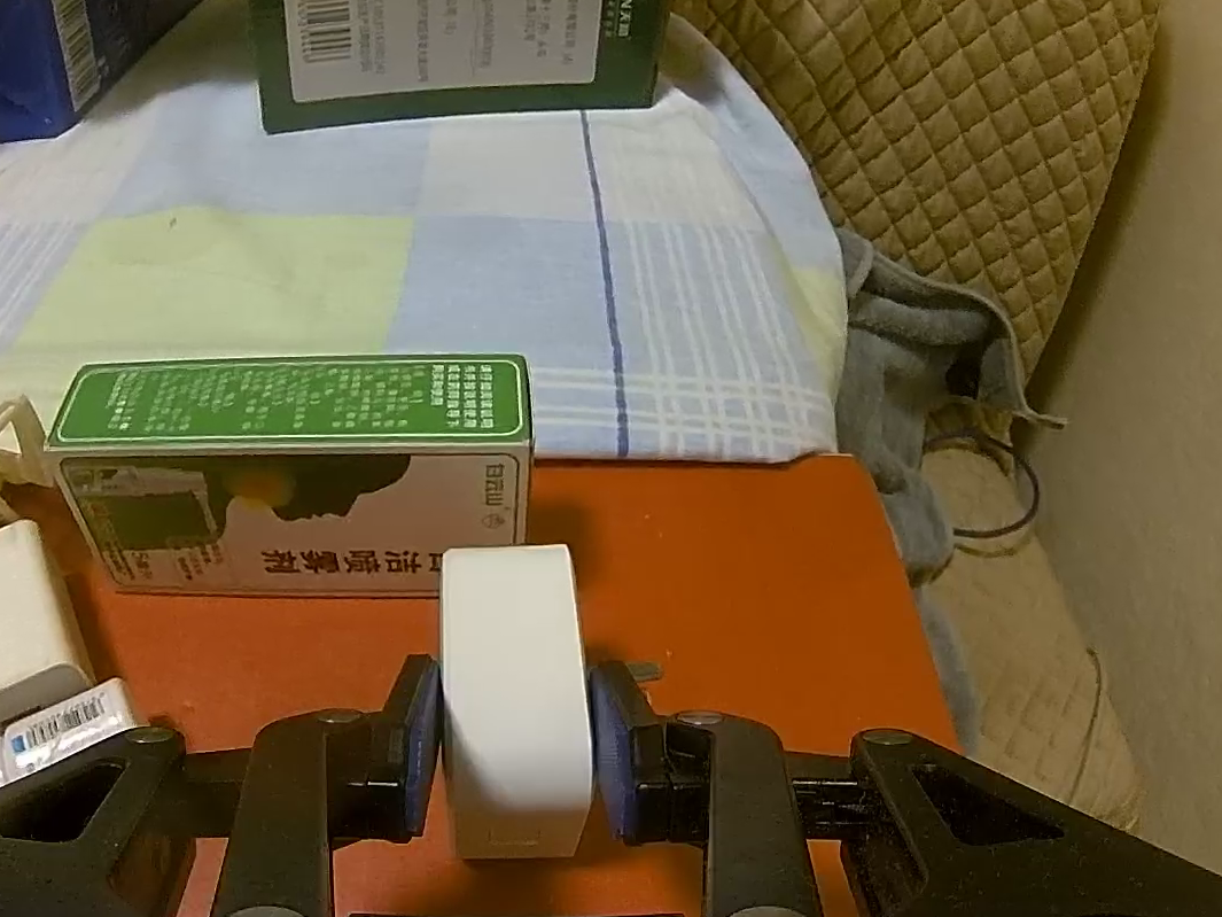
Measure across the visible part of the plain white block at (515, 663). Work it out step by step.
Physical size ≈ 5.6 cm
Edges: (514, 547), (519, 857)
Size in the image = √((519 − 514)² + (857 − 547)²) = 310 px
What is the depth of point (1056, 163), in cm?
55.7
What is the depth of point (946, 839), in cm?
6.5
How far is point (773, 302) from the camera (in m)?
0.311
